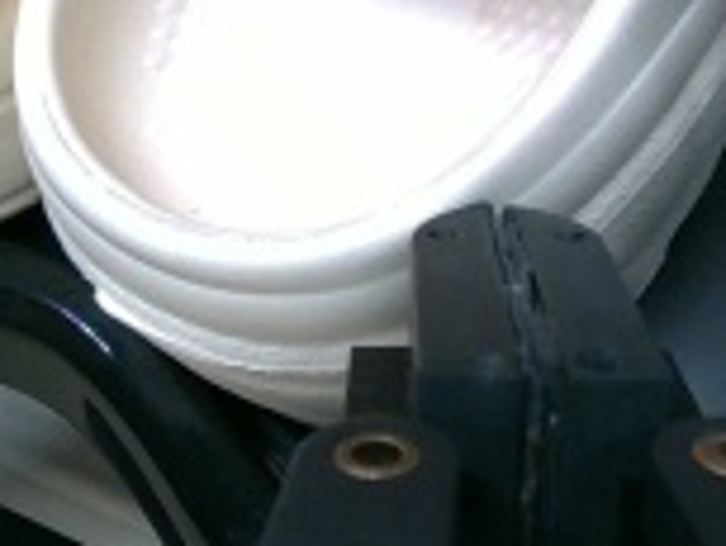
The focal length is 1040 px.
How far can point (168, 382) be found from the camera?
0.485 feet

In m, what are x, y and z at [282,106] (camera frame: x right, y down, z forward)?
(-0.012, -0.025, 0.153)

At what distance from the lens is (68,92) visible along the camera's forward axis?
0.144 meters

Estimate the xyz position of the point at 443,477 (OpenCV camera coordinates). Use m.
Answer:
(0.005, 0.013, 0.068)

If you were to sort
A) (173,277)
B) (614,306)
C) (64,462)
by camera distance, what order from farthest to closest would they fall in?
(64,462)
(173,277)
(614,306)

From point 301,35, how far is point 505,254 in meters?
0.072

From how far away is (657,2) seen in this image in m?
0.122

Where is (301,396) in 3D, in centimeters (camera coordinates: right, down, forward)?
(-0.8, 1.6, 13.3)

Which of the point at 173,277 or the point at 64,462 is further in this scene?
the point at 64,462

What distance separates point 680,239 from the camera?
15.6 cm

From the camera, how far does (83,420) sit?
0.157m

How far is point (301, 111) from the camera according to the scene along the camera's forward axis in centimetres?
15.2

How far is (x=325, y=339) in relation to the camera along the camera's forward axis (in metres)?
0.125

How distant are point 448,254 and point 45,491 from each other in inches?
7.98

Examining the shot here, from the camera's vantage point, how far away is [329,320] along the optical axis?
12.0cm

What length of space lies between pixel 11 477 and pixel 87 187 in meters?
0.158

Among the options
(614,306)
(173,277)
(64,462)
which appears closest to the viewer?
(614,306)

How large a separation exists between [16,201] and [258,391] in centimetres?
5.6

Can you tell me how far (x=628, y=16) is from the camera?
0.394ft

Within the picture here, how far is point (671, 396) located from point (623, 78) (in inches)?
1.84

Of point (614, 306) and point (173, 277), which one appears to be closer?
point (614, 306)

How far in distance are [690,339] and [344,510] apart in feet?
0.320

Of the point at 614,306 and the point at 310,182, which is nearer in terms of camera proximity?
the point at 614,306
